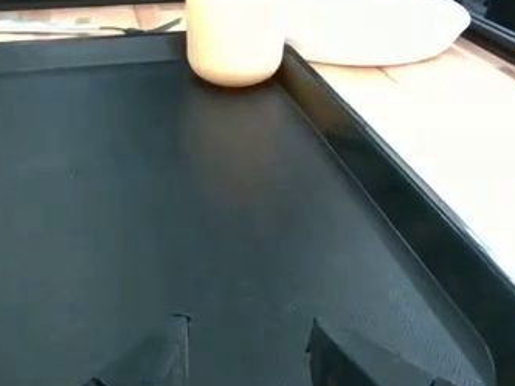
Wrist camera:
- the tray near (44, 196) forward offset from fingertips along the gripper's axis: 0.205 m
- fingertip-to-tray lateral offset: left 0.113 m
